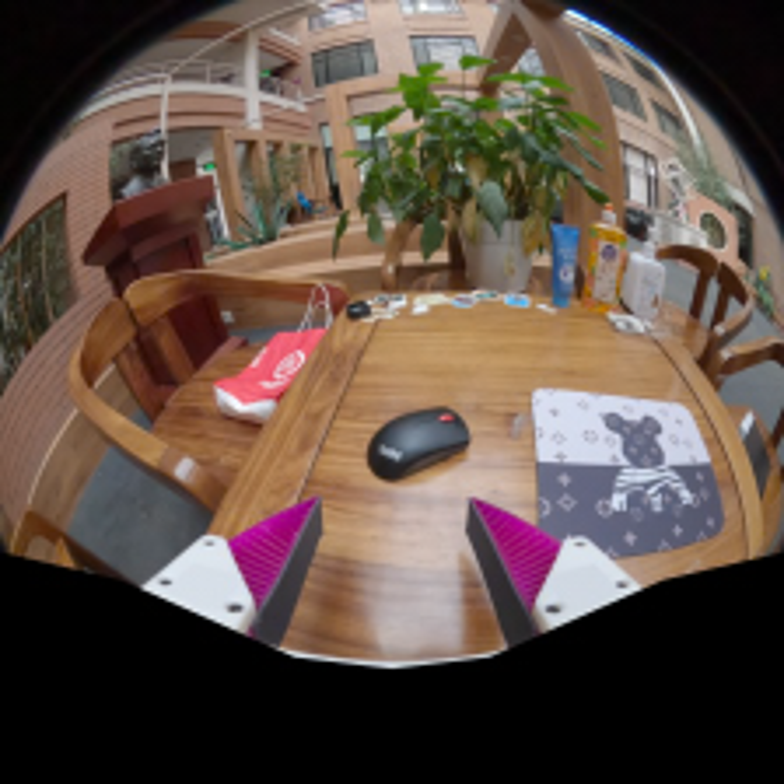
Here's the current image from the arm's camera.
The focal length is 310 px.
Can you tell whether the small black mouse at pixel <411, 442> is broader than 3 inches? Write 1 for yes and 0 for no.
=> 0
how long is the small black mouse at pixel <411, 442> actually, not in the image
(Unit: inches) Round it.
=> A ruler laid along the small black mouse at pixel <411, 442> would read about 4 inches.
Which of the small black mouse at pixel <411, 442> and the potted plant at pixel <516, 201> is at the front, depth-wise?
=> Looking at the small black mouse at pixel <411, 442> and the potted plant at pixel <516, 201>, the camera sits closer to the small black mouse.
